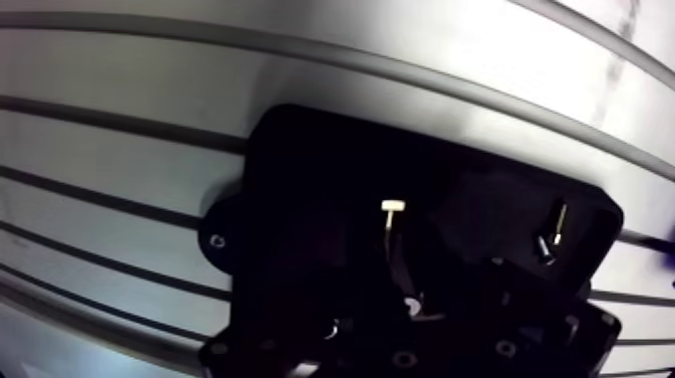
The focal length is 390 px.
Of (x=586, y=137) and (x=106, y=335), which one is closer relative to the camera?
(x=586, y=137)

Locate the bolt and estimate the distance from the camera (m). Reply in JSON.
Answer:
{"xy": [392, 206], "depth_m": 0.175}

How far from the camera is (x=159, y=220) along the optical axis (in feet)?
0.660

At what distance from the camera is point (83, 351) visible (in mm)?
258

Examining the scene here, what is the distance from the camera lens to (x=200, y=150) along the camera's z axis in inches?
7.03

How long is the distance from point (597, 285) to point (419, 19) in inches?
8.30

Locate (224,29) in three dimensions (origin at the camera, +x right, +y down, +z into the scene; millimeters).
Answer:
(-43, -71, 154)

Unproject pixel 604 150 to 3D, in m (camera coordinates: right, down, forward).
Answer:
(0.152, -0.023, 0.167)

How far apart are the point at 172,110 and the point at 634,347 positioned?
411 millimetres

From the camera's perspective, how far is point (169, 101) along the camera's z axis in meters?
0.166

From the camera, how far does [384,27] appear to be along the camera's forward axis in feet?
0.478

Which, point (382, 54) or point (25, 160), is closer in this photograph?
point (382, 54)

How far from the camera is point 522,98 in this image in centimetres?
15.5

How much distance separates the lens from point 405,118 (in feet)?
0.543

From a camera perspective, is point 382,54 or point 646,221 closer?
point 382,54

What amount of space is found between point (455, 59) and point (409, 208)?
0.072m

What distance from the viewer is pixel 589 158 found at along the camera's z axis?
6.59 inches

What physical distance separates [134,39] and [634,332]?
16.29 inches
